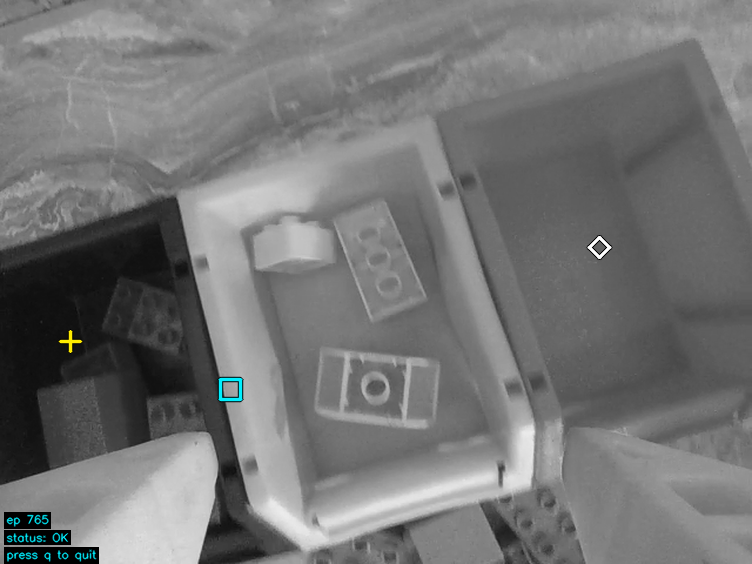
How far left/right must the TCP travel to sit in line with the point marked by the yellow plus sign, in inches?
Left 7.4 inches
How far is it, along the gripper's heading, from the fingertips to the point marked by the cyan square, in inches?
Roughly 3.4 inches
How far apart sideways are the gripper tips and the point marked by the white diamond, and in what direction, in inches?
Right 4.9 inches
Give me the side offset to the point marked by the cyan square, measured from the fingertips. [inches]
Left 2.6 inches
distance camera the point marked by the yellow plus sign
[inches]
Roughly 10.6 inches
